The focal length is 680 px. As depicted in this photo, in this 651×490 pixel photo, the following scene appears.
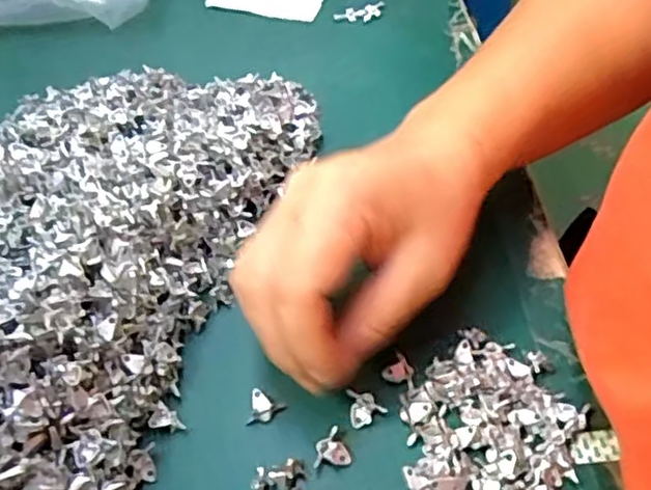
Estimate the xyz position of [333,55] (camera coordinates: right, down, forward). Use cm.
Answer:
(0.5, -11.8, 42.4)

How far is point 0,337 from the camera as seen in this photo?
0.252 m

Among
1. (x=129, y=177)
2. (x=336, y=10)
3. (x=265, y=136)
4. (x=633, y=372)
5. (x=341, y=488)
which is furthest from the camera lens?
(x=336, y=10)

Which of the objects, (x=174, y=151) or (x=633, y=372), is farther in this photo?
(x=174, y=151)

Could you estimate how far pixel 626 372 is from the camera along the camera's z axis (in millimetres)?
228

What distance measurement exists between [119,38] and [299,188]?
25.7cm

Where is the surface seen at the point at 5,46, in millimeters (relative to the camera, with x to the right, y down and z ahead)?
(-214, -133, 455)

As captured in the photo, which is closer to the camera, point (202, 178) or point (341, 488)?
point (341, 488)

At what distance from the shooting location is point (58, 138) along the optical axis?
1.144ft

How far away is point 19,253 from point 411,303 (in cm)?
17.4

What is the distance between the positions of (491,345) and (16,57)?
1.183ft

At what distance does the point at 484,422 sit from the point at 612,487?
0.054 m

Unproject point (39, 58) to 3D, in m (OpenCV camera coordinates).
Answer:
(-0.191, -0.124, 0.453)

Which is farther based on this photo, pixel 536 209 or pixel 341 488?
pixel 536 209

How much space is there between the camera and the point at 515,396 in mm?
284

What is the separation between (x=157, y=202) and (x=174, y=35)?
0.178 meters

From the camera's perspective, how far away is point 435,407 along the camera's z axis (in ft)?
0.934

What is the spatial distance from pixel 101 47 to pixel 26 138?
0.392 ft

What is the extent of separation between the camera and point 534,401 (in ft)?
0.927

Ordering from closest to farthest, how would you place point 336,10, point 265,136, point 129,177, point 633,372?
point 633,372 → point 129,177 → point 265,136 → point 336,10

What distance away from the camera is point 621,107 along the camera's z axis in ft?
1.108

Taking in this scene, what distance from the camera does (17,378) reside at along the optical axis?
25.3 centimetres

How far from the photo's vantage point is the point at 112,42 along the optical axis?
0.448 m
